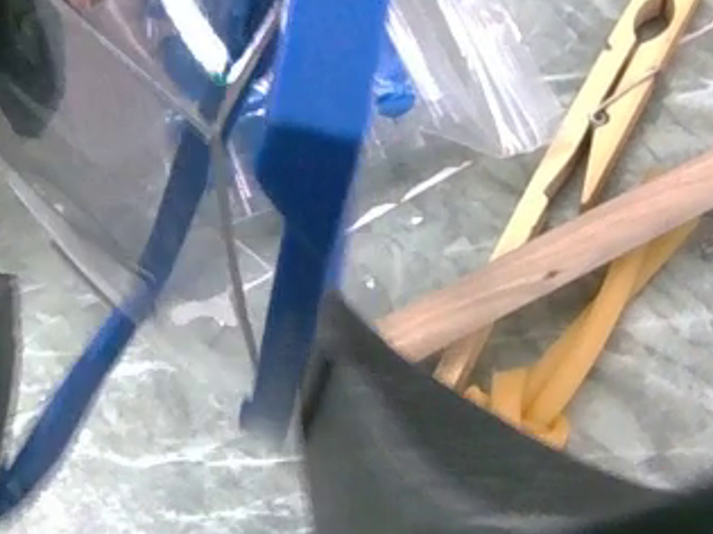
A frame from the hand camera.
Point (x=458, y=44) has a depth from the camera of 30.2 centimetres.
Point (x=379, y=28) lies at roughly 8.1 centimetres from the camera.
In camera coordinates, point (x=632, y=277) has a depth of 28.8 centimetres.
